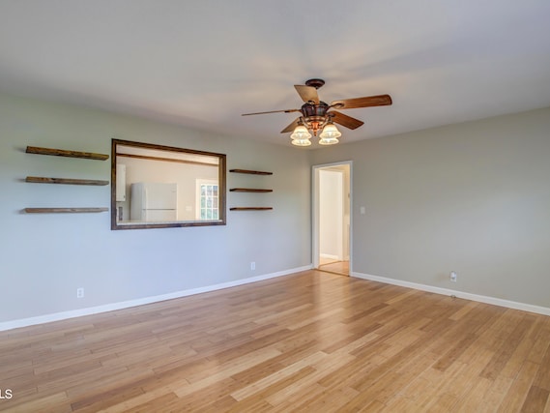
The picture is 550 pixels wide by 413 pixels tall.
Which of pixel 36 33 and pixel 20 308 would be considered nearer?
pixel 36 33

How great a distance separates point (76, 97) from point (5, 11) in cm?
152

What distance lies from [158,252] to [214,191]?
11.9 feet

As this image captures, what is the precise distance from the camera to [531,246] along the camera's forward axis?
3.83m

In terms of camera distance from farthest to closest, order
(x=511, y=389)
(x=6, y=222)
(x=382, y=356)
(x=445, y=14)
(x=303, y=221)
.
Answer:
(x=303, y=221), (x=6, y=222), (x=382, y=356), (x=511, y=389), (x=445, y=14)

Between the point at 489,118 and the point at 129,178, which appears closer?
the point at 489,118

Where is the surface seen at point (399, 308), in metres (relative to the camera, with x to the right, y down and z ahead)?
(1.58, 1.29, 3.95)

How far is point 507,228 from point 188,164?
6.14 m

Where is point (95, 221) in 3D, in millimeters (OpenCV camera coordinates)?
(-2181, 175, 3707)

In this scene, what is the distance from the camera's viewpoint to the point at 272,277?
18.5 feet

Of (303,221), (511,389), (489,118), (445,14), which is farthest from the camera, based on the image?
(303,221)

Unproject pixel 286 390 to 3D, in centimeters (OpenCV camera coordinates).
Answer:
(8, 130, 218)

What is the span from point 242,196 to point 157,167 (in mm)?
2701

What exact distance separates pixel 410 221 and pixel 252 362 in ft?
11.5

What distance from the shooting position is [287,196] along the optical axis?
19.5ft

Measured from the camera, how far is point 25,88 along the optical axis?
305 cm

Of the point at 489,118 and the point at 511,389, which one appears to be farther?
the point at 489,118

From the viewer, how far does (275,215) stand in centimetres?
573

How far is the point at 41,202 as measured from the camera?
132 inches

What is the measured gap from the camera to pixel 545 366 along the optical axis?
256 centimetres

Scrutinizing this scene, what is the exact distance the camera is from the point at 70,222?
11.6 feet

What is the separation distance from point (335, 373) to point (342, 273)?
366cm

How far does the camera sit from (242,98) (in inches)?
130
